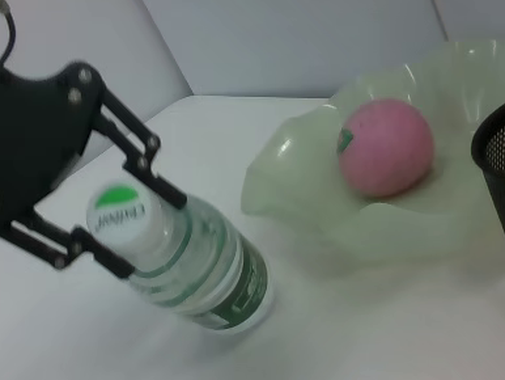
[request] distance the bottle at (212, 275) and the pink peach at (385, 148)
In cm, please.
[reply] The distance is about 15.3 centimetres.
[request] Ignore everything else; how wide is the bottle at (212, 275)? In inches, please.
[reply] The bottle at (212, 275): about 2.6 inches.
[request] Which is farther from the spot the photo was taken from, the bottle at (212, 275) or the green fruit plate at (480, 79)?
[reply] Probably the green fruit plate.
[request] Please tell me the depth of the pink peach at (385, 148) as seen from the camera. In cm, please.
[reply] Somewhere near 51.2 centimetres.
